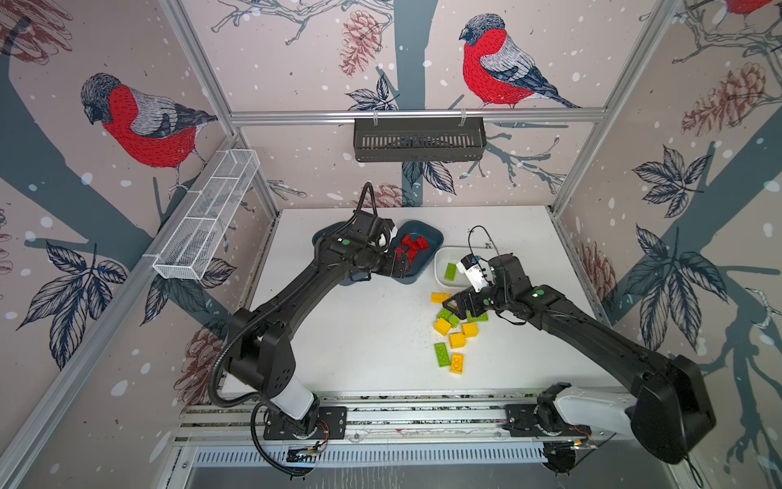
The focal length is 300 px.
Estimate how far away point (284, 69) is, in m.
0.886
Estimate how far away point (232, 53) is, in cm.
83.4
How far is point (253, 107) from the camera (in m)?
0.947
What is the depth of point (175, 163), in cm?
76.3
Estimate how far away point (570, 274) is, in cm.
105.3
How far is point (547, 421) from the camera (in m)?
0.659
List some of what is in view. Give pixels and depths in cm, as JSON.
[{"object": "white mesh wire shelf", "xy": [207, 212], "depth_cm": 81.0}, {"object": "black hanging wire basket", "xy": [375, 139], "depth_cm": 97.4}]
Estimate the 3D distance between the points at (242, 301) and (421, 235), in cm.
68.1
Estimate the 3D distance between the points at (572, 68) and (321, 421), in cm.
119.8
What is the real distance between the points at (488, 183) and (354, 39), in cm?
70.6
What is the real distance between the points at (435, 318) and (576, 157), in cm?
78.8
